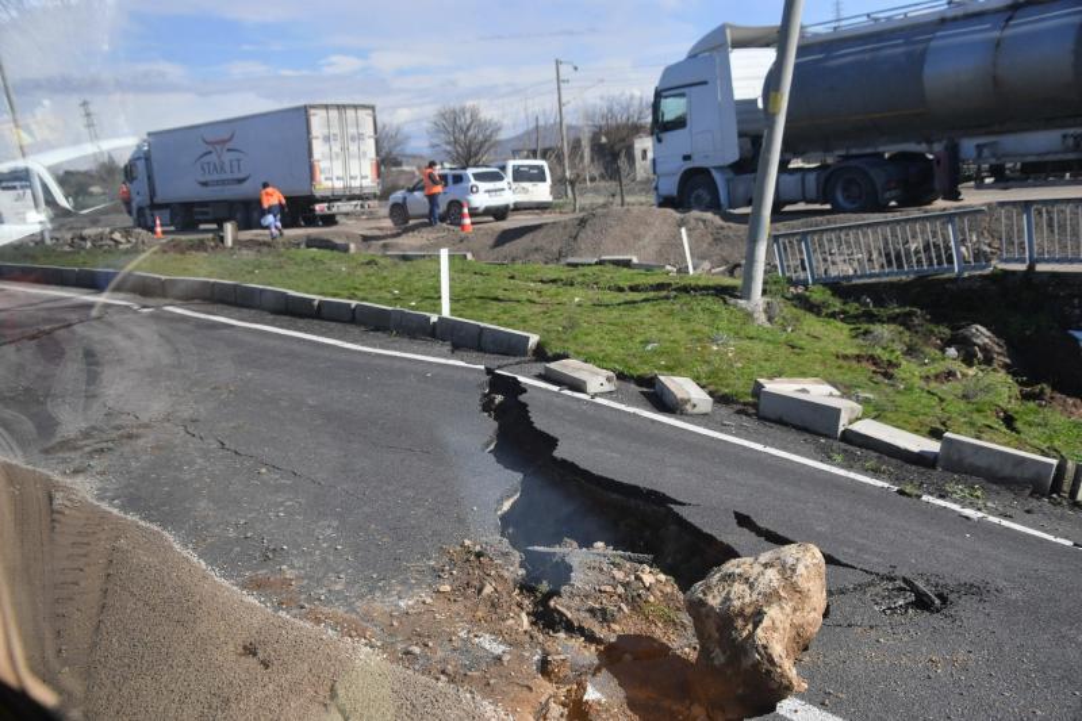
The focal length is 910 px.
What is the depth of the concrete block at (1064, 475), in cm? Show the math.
Opposite edges: (1072, 460), (1060, 496)
Physical size: about 27.3 cm
Size in pixels = sqrt((1072 - 1060)^2 + (496 - 460)^2) = 38 px
Distance from the camera = focal length * physical size / size in pixels = 910 * 27.3 / 38 = 653.8 cm
